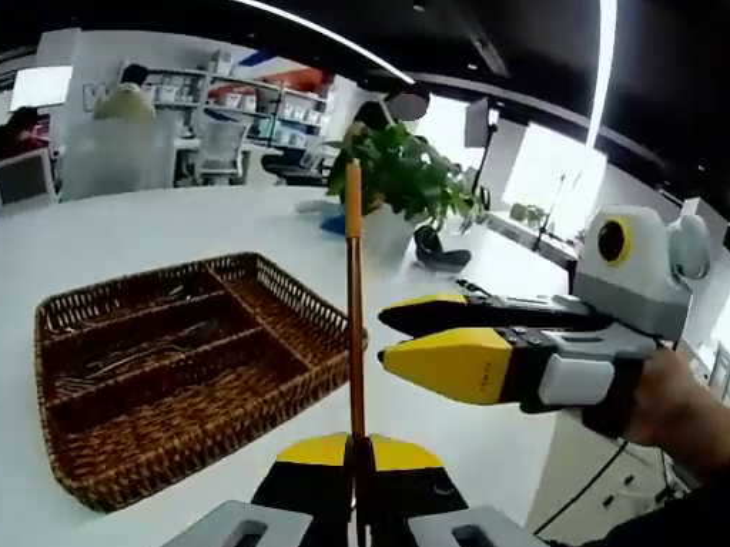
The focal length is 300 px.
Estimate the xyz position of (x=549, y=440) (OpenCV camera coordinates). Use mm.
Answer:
(249, 220, 300)

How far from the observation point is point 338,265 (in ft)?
2.005

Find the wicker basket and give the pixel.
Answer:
[257, 389]

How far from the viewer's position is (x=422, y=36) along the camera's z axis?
305.9 centimetres

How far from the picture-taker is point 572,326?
5.62 inches

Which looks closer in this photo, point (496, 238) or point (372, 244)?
point (372, 244)

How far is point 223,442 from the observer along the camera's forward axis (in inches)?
7.50

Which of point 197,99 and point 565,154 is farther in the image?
point 565,154

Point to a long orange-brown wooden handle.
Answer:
[355, 292]

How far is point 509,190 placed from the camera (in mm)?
4262

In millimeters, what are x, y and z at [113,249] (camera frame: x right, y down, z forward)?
(-469, -51, 416)

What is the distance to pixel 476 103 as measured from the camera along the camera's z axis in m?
1.677

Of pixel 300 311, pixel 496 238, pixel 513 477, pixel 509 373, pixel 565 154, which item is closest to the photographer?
pixel 509 373

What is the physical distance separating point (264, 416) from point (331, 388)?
0.302ft

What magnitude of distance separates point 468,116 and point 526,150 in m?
2.948

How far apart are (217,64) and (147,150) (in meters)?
3.671

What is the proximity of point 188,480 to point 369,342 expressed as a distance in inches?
11.47

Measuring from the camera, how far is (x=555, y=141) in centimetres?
368.3

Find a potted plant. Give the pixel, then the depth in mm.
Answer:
[409,174], 625 mm

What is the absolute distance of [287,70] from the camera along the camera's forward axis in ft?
12.892
